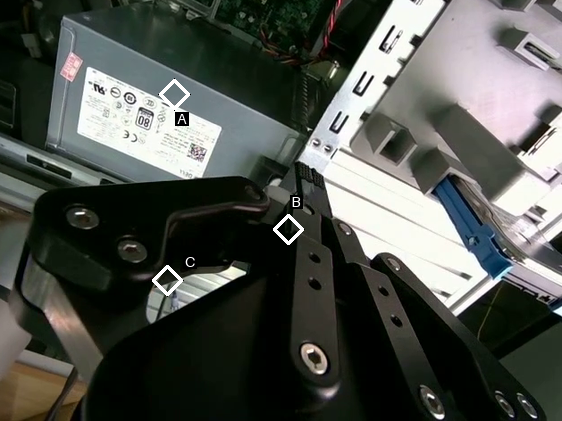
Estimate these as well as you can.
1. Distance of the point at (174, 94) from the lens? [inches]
7.6
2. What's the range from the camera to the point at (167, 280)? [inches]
3.6
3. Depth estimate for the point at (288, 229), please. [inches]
4.2
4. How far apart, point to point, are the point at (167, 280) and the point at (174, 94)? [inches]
5.2
